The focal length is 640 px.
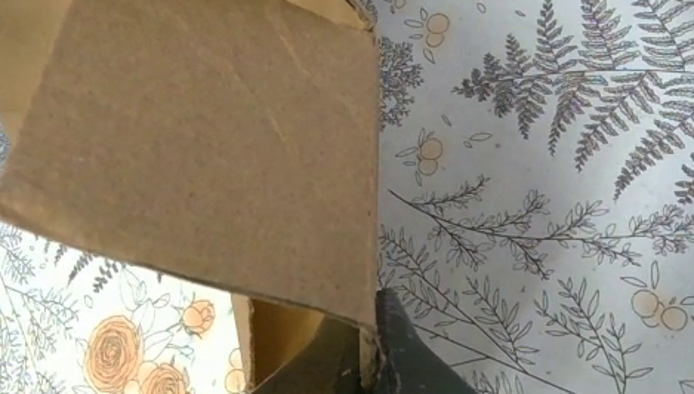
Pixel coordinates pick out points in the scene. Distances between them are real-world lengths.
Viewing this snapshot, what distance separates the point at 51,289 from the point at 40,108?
31.8cm

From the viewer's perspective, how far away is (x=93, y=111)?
8.2cm

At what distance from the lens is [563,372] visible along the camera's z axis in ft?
0.738

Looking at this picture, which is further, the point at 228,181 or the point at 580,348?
the point at 580,348

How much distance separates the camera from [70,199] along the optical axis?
0.076m

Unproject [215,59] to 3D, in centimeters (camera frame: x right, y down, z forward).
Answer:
(-1.9, -2.0, 9.6)

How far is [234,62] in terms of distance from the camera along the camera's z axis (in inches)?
3.84

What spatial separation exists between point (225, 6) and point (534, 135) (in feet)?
0.591

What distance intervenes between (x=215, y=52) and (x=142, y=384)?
0.258 metres

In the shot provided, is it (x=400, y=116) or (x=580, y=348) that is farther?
(x=400, y=116)

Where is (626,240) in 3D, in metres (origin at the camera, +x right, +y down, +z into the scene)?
(0.102, 0.016, 0.227)

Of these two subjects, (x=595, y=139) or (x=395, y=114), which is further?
(x=395, y=114)

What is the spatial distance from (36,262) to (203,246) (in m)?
0.334

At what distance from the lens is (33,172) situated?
7.6cm

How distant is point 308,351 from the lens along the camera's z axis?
0.334 feet

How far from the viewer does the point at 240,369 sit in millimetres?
289

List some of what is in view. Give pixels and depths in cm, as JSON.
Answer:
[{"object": "panel", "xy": [182, 113], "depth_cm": 8.9}]

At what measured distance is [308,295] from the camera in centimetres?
8.9
